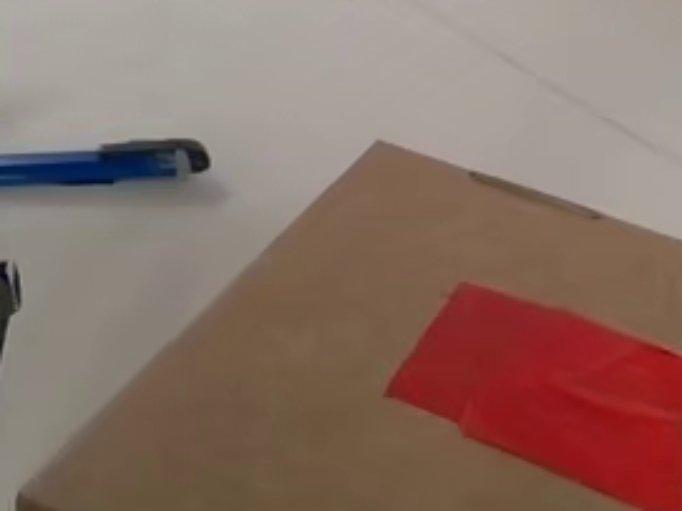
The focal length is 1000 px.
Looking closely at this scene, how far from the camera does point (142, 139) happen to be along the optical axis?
38.8 cm

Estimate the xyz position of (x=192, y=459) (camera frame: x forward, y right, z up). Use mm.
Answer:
(170, -25, -35)

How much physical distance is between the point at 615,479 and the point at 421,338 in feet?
0.169

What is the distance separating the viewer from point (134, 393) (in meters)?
0.182

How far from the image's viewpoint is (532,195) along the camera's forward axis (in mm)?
280

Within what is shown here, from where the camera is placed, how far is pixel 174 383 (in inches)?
7.38

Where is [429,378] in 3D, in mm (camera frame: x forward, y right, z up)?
(202, 18, -25)

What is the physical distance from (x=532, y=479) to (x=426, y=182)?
113mm

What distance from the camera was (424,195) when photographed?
0.880 ft

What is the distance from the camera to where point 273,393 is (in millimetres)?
190

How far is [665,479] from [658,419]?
0.018 m

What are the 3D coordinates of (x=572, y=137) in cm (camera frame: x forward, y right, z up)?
(45.9, 10.7, 5.5)

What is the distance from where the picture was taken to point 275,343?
0.205 metres

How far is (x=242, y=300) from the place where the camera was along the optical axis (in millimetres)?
215

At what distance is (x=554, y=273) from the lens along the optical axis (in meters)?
0.243

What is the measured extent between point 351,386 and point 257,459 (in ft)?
0.101
